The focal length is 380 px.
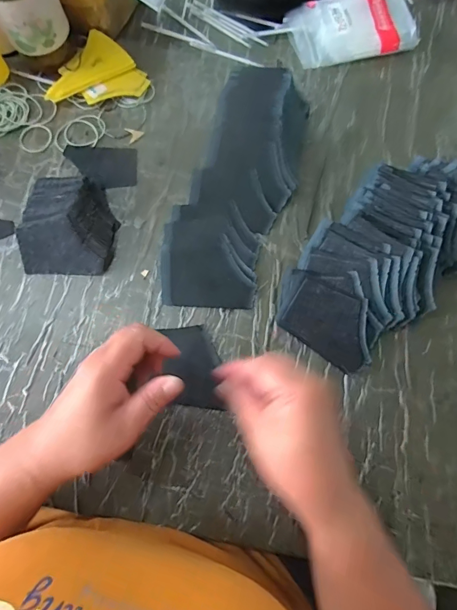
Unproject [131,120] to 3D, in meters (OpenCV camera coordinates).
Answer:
(-0.129, -0.246, 0.482)

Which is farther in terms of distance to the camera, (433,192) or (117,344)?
(433,192)

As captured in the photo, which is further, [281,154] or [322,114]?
[322,114]

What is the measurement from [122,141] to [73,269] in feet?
0.606

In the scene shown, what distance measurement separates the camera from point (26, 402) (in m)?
0.394

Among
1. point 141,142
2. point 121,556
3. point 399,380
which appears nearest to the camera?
point 121,556

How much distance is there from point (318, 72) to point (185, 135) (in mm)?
207

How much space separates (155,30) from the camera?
1.691 feet

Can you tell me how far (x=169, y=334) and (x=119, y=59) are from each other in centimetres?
37.9

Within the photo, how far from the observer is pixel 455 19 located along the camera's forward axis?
0.526 m

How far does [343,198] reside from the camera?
46.3cm

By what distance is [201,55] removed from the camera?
510 millimetres

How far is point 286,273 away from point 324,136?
0.200 metres

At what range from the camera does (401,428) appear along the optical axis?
398 millimetres

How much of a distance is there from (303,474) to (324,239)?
0.238 metres

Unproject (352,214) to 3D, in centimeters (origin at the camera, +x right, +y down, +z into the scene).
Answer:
(13.5, -9.9, 41.0)

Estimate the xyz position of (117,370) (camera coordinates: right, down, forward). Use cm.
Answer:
(-8.3, 4.8, 28.7)

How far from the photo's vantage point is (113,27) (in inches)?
19.78

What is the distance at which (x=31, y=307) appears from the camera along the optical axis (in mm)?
421

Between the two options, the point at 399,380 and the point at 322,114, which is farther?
the point at 322,114

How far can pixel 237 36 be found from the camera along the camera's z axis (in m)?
0.514

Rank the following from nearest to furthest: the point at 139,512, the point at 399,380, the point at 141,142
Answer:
the point at 139,512, the point at 399,380, the point at 141,142

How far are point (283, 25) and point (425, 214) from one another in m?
0.344
